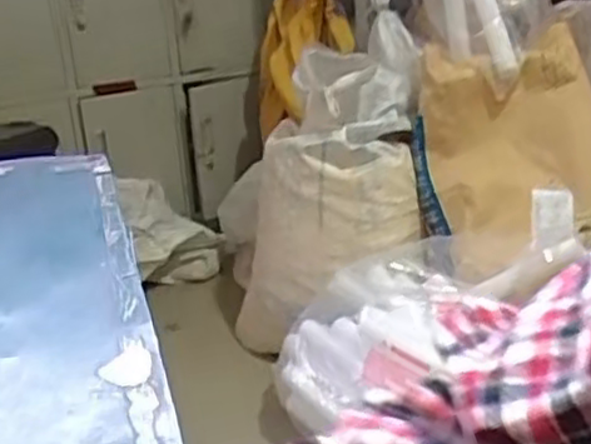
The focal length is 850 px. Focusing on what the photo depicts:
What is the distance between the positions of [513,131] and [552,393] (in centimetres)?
154.0

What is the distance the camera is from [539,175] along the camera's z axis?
177.3 cm

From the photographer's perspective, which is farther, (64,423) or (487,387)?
(64,423)

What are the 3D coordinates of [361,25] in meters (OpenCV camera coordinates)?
(0.164, -0.491, 2.115)

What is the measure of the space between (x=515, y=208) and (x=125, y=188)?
1.01m

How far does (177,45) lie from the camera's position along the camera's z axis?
264.3 centimetres

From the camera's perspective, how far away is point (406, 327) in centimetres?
146.5

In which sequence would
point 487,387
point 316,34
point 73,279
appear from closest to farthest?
point 487,387
point 73,279
point 316,34

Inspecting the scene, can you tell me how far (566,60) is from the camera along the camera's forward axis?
72.32 inches

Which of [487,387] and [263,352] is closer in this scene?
[487,387]

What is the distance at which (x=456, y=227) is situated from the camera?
1.77m

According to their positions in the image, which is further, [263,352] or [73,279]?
[263,352]

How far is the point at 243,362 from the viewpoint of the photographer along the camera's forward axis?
6.910 ft

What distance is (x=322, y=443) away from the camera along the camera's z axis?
34.1cm

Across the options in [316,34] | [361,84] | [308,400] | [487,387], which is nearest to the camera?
[487,387]

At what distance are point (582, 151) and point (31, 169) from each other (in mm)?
1211

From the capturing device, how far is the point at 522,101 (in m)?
1.80

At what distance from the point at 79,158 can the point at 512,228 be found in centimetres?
101.3

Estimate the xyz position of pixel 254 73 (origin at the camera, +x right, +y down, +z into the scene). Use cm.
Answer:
(-12.3, -45.2, 256.2)

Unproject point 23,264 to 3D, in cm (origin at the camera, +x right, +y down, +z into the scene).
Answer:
(-24.7, 3.9, 76.7)

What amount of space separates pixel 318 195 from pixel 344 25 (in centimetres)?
83.1

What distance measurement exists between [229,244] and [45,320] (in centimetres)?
162.0

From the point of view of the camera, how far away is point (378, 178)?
1.80 m
